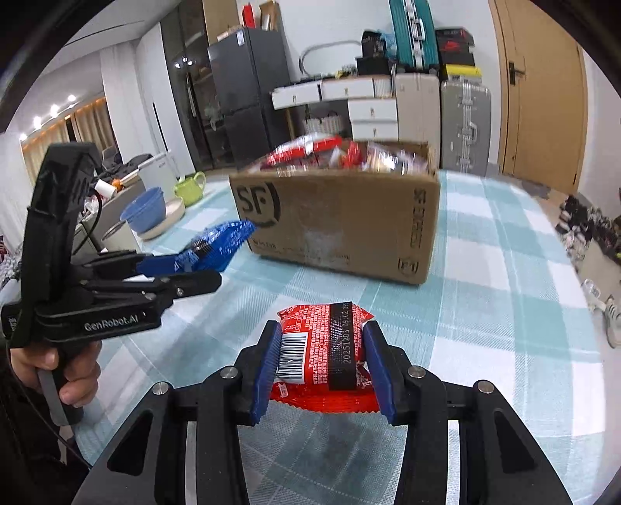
Verify: the surface at (x=325, y=70) has smaller depth from the camera than the surface at (x=397, y=215).
No.

need distance the red pack at (x=326, y=357) to the surface at (x=270, y=115)
I need it in metres.
2.900

The surface at (x=370, y=173) vs the red pack at (x=326, y=357): is the first one farther from the camera?
Yes.

which is deeper the surface at (x=270, y=115) or the surface at (x=307, y=90)
surface at (x=270, y=115)

Tell me the distance from the viewpoint to the surface at (x=387, y=145). I need it in metres.
0.327

Measure how far the surface at (x=325, y=70) and the surface at (x=387, y=145) are from each other. I need it in metres.
2.756

Find the distance between the surface at (x=215, y=133) and the surface at (x=370, y=173). I need it in metres.
3.521

